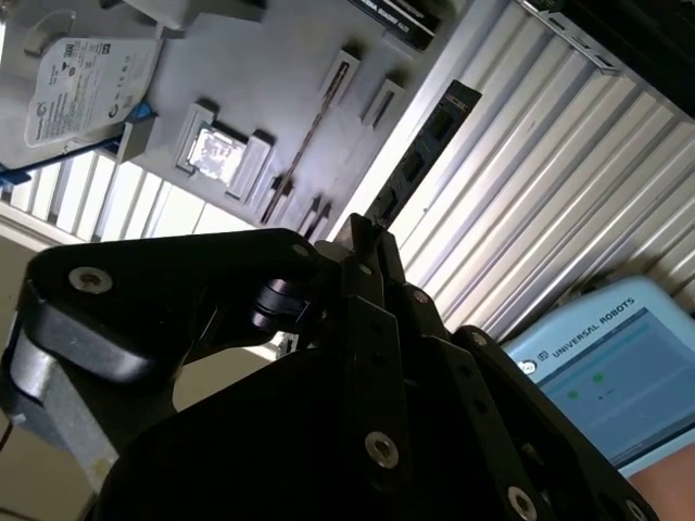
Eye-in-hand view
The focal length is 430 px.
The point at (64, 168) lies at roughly 14.0 inches from the camera.
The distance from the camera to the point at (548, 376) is 15.2 inches.
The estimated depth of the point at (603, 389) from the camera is 15.4 inches.
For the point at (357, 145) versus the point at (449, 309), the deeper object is the point at (449, 309).
